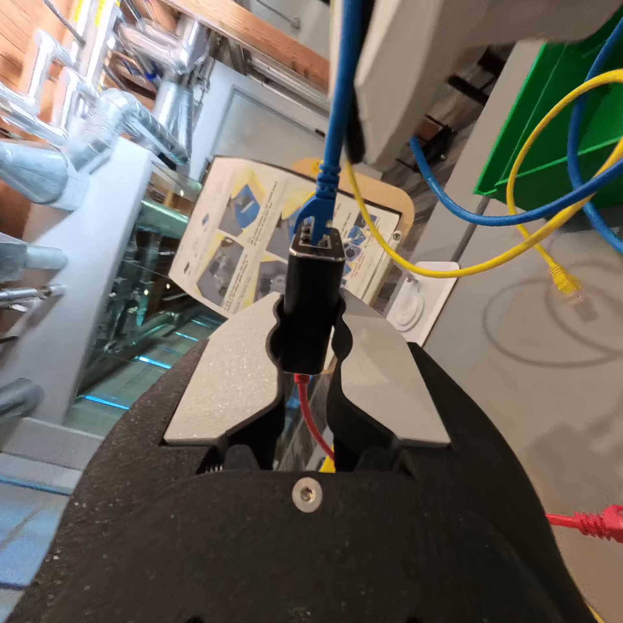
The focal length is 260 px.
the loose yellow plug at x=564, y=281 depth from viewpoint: 0.28 meters
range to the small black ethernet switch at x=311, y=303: 0.10 meters
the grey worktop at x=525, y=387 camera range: 0.29 meters
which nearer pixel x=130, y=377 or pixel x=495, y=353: pixel x=495, y=353
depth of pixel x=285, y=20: 3.93 meters
